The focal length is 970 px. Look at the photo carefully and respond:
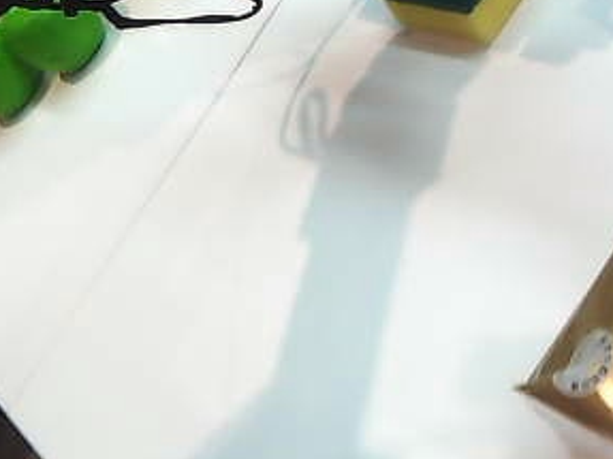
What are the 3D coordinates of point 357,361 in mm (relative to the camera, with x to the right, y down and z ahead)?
(24, 63, 465)

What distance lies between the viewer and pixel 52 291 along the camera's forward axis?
0.668m

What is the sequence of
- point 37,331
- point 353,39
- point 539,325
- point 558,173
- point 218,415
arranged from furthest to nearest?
point 37,331
point 353,39
point 218,415
point 558,173
point 539,325

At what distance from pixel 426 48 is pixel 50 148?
0.358 m

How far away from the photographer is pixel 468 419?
413mm

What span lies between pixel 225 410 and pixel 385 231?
12.5cm

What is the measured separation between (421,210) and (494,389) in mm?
110

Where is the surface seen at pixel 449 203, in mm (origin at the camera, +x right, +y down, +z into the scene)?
(69, -12, 480)

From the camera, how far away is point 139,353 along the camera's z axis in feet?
1.879

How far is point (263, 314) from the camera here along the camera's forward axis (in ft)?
1.709

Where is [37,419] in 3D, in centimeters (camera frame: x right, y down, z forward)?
(-17.1, 12.1, 60.4)

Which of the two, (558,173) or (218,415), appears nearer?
(558,173)

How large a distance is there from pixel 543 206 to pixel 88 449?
29.2 centimetres

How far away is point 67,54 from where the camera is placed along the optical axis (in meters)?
0.789

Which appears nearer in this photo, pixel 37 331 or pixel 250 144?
pixel 250 144

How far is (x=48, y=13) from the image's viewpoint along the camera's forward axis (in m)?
0.775

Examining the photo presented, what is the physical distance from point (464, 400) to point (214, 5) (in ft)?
1.333

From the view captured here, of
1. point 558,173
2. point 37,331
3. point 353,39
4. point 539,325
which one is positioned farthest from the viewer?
point 37,331

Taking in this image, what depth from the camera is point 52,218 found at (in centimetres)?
71.7

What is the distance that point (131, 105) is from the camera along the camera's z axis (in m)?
0.726

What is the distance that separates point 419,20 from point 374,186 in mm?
101

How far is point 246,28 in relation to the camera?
0.675m
